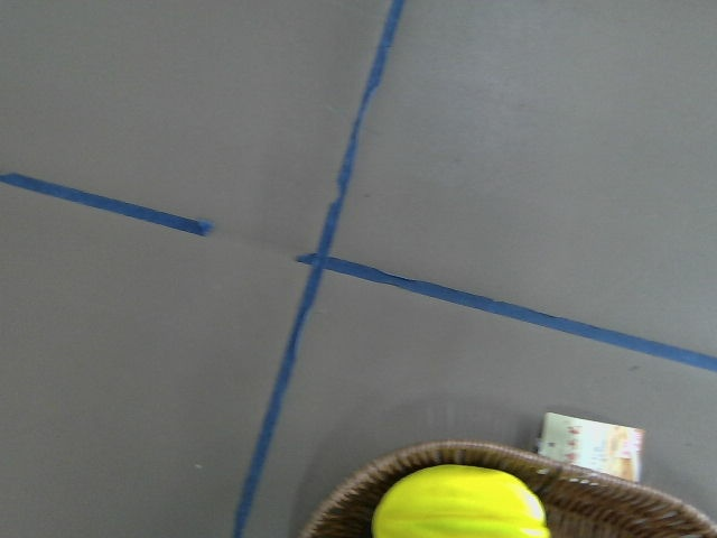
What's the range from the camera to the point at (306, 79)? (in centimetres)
~40.9 cm
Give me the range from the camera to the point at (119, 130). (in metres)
~0.410 m
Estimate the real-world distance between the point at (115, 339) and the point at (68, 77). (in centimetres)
~21.5 cm
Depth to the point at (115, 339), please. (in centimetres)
~39.1 cm
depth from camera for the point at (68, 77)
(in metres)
~0.417 m
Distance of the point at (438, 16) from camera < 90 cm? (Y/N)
Y
